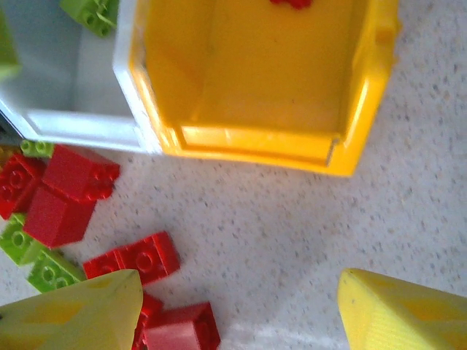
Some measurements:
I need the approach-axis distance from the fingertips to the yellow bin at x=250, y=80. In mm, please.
146 millimetres
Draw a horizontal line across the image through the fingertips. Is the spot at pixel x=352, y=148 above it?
yes
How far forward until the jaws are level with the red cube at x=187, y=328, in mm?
53 millimetres
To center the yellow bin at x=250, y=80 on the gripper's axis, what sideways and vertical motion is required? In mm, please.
right 9 millimetres, then up 44 millimetres
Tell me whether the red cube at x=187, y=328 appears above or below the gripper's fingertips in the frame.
below
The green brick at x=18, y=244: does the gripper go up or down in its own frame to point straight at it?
down
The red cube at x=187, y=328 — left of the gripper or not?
yes
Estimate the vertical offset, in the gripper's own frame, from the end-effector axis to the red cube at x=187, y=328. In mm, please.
down 97 millimetres
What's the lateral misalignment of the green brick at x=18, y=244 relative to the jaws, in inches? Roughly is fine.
left 7 inches
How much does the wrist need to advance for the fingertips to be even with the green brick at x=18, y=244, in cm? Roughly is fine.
12 centimetres
